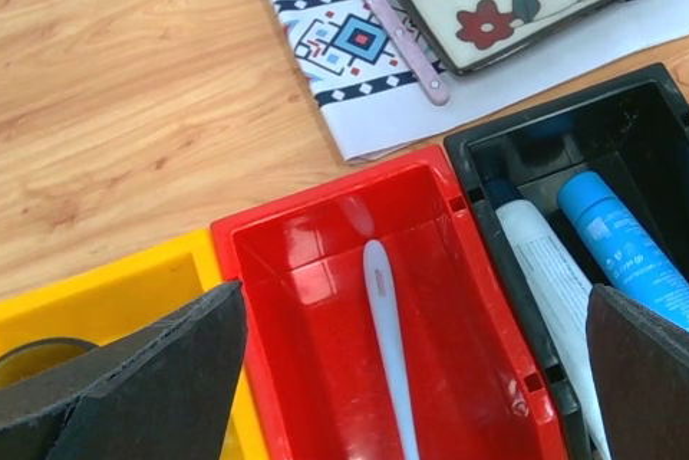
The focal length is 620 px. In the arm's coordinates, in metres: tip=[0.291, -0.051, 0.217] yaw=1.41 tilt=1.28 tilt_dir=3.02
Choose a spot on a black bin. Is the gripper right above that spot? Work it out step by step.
Black bin: pixel (622, 131)
Spot straight below the gripper: (454, 396)
Error right in the image ≈ 0.098 m
Error up in the image ≈ 0.140 m
Image right, in the arm's axes = (cos(yaw), sin(yaw)) = (cos(1.41), sin(1.41)) = (0.160, 0.987)
Image up, in the arm's axes = (-sin(yaw), cos(yaw)) = (-0.987, 0.160)
Move = error right × image right + error up × image up = 0.098 × (0.160, 0.987) + 0.140 × (-0.987, 0.160) = (-0.123, 0.119) m
Target = tip + move = (0.291, -0.051) + (-0.123, 0.119) = (0.168, 0.068) m
Distance to move = √((-0.123)² + 0.119²) = 0.171 m
Lined up (within 0.02 m)? 0.171 ≥ 0.02, so no
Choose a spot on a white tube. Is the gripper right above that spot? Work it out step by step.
White tube: pixel (559, 283)
Spot straight below the gripper: (454, 396)
Error right in the image ≈ 0.056 m
Error up in the image ≈ 0.051 m
Image right, in the arm's axes = (cos(yaw), sin(yaw)) = (cos(1.41), sin(1.41)) = (0.160, 0.987)
Image up, in the arm's axes = (-sin(yaw), cos(yaw)) = (-0.987, 0.160)
Move = error right × image right + error up × image up = 0.056 × (0.160, 0.987) + 0.051 × (-0.987, 0.160) = (-0.041, 0.063) m
Target = tip + move = (0.291, -0.051) + (-0.041, 0.063) = (0.250, 0.012) m
Distance to move = √((-0.041)² + 0.063²) = 0.075 m
Lined up (within 0.02 m)? 0.075 ≥ 0.02, so no
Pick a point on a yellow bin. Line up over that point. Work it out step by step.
Yellow bin: pixel (94, 308)
Spot straight below the gripper: (454, 396)
Error right in the image ≈ -0.176 m
Error up in the image ≈ 0.034 m
Image right, in the arm's axes = (cos(yaw), sin(yaw)) = (cos(1.41), sin(1.41)) = (0.160, 0.987)
Image up, in the arm's axes = (-sin(yaw), cos(yaw)) = (-0.987, 0.160)
Move = error right × image right + error up × image up = -0.176 × (0.160, 0.987) + 0.034 × (-0.987, 0.160) = (-0.062, -0.168) m
Target = tip + move = (0.291, -0.051) + (-0.062, -0.168) = (0.229, -0.219) m
Distance to move = √((-0.062)² + (-0.168)²) = 0.179 m
Lined up to begin with (within 0.02 m)? 0.179 ≥ 0.02, so no
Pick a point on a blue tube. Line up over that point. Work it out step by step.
Blue tube: pixel (643, 275)
Spot straight below the gripper: (454, 396)
Error right in the image ≈ 0.098 m
Error up in the image ≈ 0.054 m
Image right, in the arm's axes = (cos(yaw), sin(yaw)) = (cos(1.41), sin(1.41)) = (0.160, 0.987)
Image up, in the arm's axes = (-sin(yaw), cos(yaw)) = (-0.987, 0.160)
Move = error right × image right + error up × image up = 0.098 × (0.160, 0.987) + 0.054 × (-0.987, 0.160) = (-0.038, 0.105) m
Target = tip + move = (0.291, -0.051) + (-0.038, 0.105) = (0.253, 0.054) m
Distance to move = √((-0.038)² + 0.105²) = 0.112 m
Lined up to begin with (within 0.02 m)? 0.112 ≥ 0.02, so no
